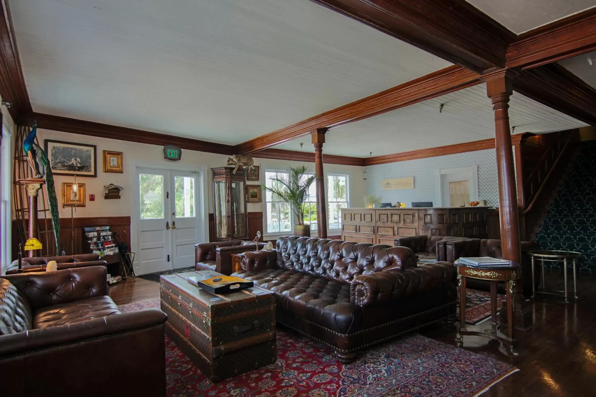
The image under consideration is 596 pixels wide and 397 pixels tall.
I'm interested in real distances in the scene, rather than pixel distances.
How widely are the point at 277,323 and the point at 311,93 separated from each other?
10.0ft

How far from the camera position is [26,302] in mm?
2834

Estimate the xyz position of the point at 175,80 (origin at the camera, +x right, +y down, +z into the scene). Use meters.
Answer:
(-1.52, -1.46, 4.10)

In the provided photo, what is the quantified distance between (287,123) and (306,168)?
11.0 feet

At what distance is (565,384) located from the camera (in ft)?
7.63

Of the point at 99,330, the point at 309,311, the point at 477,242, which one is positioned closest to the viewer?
the point at 99,330

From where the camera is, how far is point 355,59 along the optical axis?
3.60 metres

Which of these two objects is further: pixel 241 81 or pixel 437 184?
pixel 437 184

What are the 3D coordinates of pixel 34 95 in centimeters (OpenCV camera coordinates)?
(-363, -142, 456)

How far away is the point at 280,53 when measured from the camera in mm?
3436

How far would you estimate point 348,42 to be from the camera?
3.24 meters

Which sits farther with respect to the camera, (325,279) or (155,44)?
(325,279)

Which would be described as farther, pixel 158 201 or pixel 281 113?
pixel 158 201

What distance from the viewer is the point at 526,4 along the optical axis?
2674 mm

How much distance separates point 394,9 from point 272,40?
1.23 m

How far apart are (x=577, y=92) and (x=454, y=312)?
3529 millimetres

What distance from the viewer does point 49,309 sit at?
293cm

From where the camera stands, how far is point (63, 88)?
4316 mm

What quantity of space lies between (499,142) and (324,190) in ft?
10.9

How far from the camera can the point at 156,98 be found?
4.73 m

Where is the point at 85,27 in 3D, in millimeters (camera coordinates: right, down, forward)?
(-1846, -1487, 2873)

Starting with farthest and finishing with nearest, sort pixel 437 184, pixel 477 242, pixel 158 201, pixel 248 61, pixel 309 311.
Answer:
pixel 437 184, pixel 158 201, pixel 477 242, pixel 248 61, pixel 309 311

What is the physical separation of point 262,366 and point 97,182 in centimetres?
517
